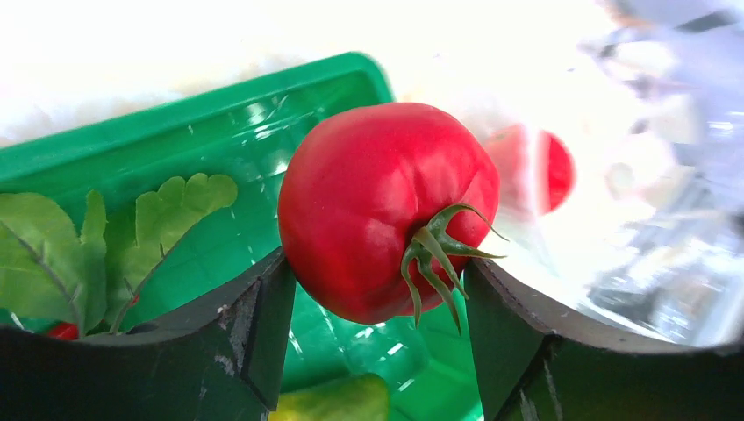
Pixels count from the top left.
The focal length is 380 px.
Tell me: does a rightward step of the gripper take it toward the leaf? No.
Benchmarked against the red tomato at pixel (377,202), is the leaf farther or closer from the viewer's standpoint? Farther.
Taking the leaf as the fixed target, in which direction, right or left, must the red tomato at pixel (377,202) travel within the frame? Left.
